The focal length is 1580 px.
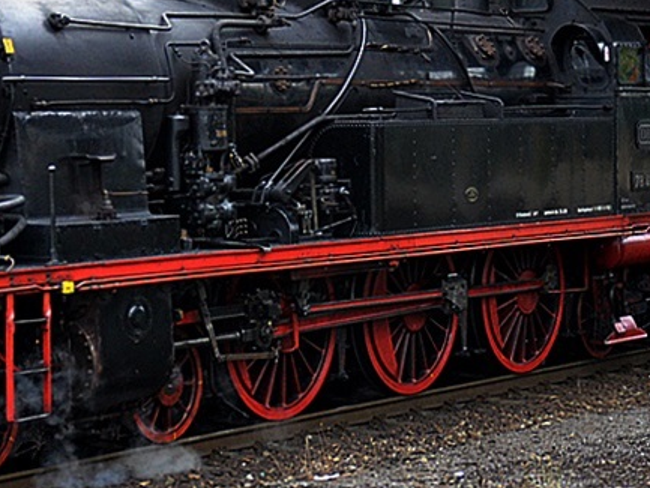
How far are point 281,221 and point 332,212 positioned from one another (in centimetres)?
57

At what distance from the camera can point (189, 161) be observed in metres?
10.7

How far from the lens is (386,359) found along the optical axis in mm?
12158

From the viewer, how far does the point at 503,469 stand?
32.3 feet

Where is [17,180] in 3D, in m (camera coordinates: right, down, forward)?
(-1.84, -0.38, 9.34)

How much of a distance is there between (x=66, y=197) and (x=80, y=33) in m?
1.10

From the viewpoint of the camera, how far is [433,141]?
1187cm

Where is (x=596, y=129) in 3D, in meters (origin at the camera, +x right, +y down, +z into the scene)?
(2.31, -0.97, 13.52)

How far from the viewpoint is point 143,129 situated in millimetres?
10281

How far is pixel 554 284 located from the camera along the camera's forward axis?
537 inches

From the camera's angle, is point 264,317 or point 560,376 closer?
point 264,317

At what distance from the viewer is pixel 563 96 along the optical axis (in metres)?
14.0

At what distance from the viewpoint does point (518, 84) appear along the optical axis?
537 inches

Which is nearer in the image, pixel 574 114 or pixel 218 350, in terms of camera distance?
pixel 218 350

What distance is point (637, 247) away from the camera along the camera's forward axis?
1399 cm

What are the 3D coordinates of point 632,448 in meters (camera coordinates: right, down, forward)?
(2.01, 1.33, 10.47)

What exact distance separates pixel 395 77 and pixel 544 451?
3415mm

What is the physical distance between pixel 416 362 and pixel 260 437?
8.21 feet

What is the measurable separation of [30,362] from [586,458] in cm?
355

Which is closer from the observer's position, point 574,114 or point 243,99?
point 243,99

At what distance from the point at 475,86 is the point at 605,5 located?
6.01 feet

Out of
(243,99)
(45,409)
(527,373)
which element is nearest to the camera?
(45,409)

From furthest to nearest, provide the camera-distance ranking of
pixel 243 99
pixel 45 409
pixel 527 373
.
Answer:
pixel 527 373 > pixel 243 99 > pixel 45 409
